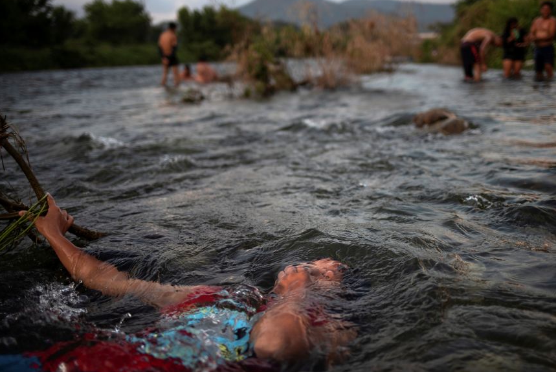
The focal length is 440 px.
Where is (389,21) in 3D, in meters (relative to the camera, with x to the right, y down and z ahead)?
(3.85, -5.67, 15.20)

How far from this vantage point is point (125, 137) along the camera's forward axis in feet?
24.4

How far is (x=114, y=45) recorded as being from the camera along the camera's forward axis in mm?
47566

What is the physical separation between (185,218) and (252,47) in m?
9.27

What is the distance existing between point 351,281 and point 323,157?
3261 millimetres

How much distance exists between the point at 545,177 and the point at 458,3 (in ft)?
105

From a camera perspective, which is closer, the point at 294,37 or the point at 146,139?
the point at 146,139

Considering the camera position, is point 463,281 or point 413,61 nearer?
point 463,281

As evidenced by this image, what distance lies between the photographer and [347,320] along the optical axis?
221cm

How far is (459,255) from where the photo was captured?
2.79 m

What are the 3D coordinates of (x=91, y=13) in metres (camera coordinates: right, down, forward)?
(-23.43, -21.69, 55.20)

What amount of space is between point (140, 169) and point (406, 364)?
434 cm

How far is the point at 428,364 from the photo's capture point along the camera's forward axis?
1.86m

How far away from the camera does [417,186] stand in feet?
14.0

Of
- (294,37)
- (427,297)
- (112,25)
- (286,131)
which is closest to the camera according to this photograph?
(427,297)

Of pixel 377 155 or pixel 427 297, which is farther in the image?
pixel 377 155

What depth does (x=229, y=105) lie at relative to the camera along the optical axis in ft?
37.4

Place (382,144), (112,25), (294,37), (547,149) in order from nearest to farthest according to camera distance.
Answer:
1. (547,149)
2. (382,144)
3. (294,37)
4. (112,25)

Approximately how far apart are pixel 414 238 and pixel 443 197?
3.32ft

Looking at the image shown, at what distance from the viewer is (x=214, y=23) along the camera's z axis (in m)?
55.6

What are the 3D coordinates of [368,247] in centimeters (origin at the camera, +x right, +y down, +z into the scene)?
(61, 42, 300)

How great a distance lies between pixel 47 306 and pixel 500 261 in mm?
2644

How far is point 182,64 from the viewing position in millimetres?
41192
